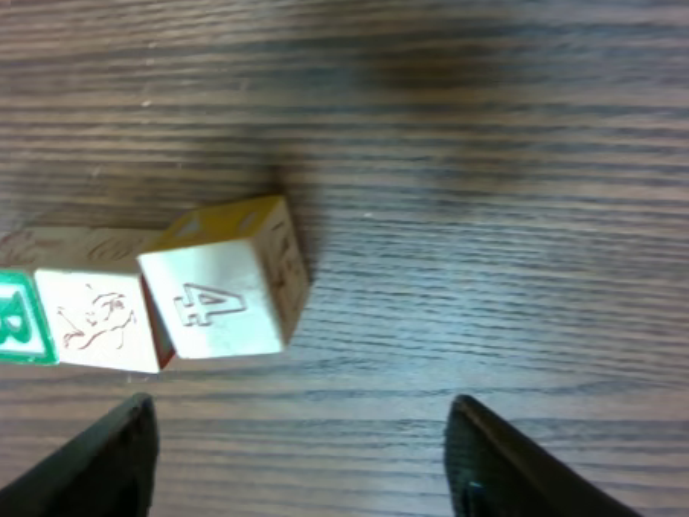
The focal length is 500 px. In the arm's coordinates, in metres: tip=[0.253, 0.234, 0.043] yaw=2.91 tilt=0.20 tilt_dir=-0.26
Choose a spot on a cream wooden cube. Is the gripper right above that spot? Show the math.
Cream wooden cube: pixel (223, 263)
Going straight down, the gripper lands at: (336, 288)
Gap right in the image ≈ -0.022 m
Gap up in the image ≈ 0.019 m
Image right, in the arm's axes = (cos(yaw), sin(yaw)) = (cos(2.91), sin(2.91)) = (-0.973, 0.230)
Image up, in the arm's axes = (-sin(yaw), cos(yaw)) = (-0.230, -0.973)
Move = gap right × image right + gap up × image up = -0.022 × (-0.973, 0.230) + 0.019 × (-0.230, -0.973) = (0.017, -0.024) m
Target = tip + move = (0.253, 0.234) + (0.017, -0.024) = (0.270, 0.210) m
Length of the move = √(0.017² + (-0.024)²) = 0.029 m
Lined up (within 0.02 m)? 0.029 ≥ 0.02, so no
